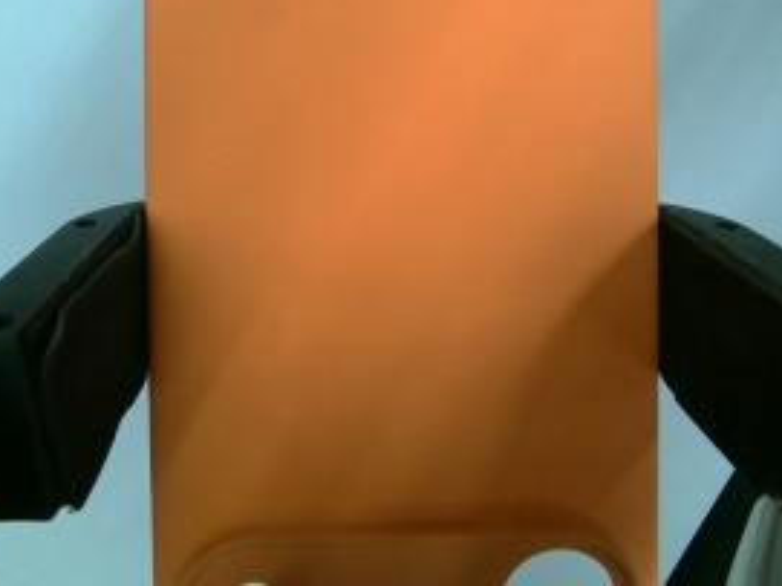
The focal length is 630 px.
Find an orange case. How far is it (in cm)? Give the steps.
Position in the image: (402, 36)
Edges: (154, 239), (653, 239)
Apparent span = 653 - 154 = 499 px
True span: about 6.8 cm
Distance = focal length * true span / apparent span = 630 * 6.8 / 499 = 8.6 cm
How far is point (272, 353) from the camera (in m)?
0.084
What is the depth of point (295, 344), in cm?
8.4
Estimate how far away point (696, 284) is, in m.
0.079
